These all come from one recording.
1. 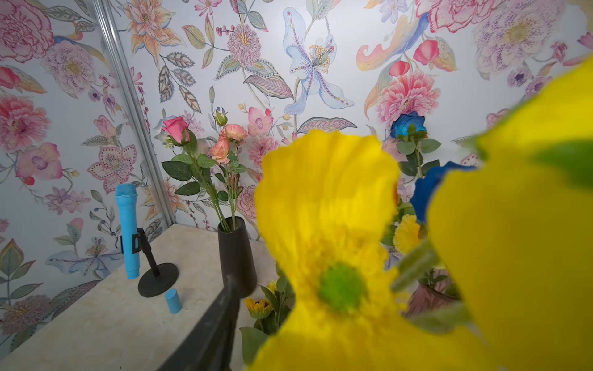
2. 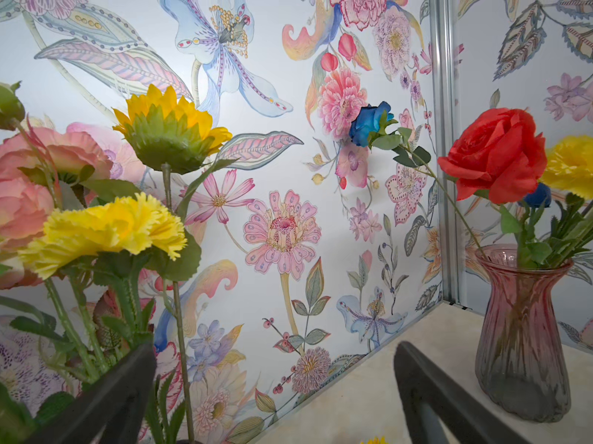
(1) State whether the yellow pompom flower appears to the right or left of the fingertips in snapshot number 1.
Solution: right
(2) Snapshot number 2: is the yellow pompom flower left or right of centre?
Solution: left
